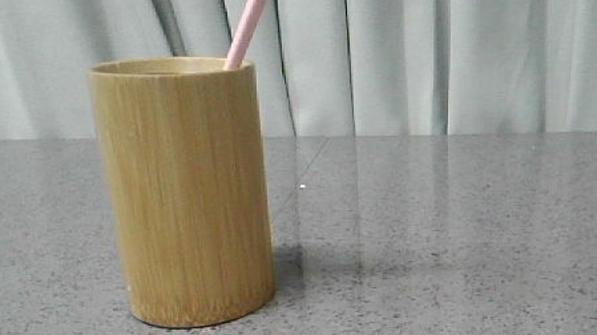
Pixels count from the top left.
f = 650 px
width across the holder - 7.6 centimeters
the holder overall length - 15.1 centimeters
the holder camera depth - 31.8 centimeters
